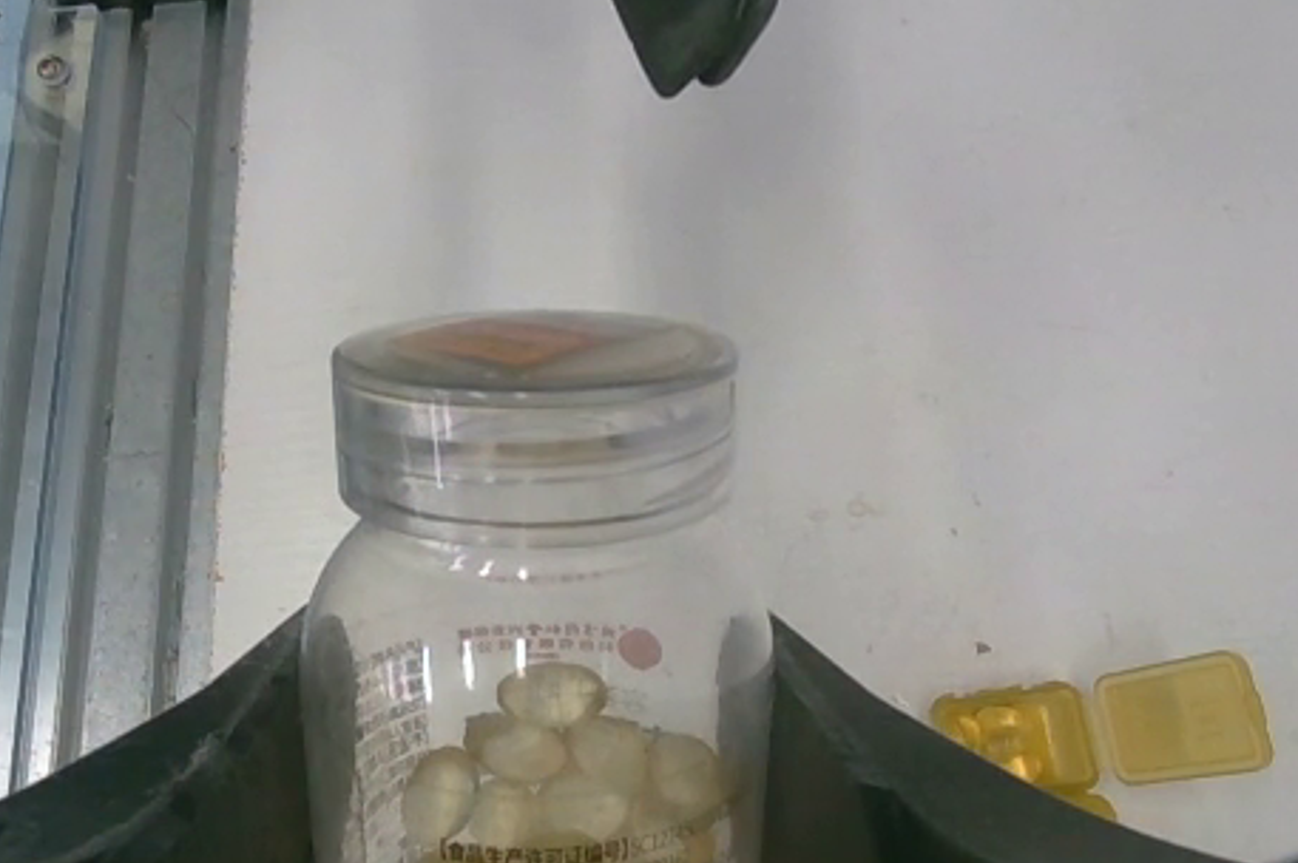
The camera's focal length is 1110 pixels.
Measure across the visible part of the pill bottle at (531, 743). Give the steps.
True span ≈ 4.7 cm
Opposite edges: (305, 743), (765, 743)
Span in the image = 765 - 305 = 460 px
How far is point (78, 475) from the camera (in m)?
0.37
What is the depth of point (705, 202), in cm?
37.1
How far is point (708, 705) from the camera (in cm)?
10.4
